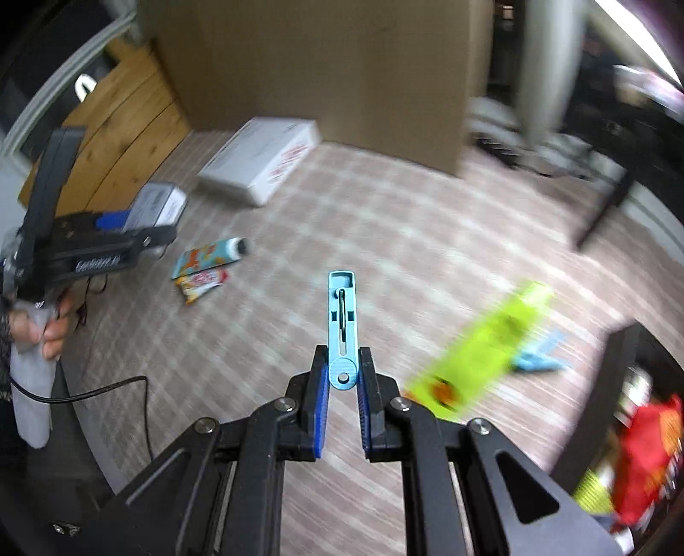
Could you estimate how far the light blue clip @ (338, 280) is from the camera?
0.130 m
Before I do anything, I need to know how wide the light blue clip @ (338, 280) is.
0.013 m
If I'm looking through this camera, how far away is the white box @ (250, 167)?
0.291 m
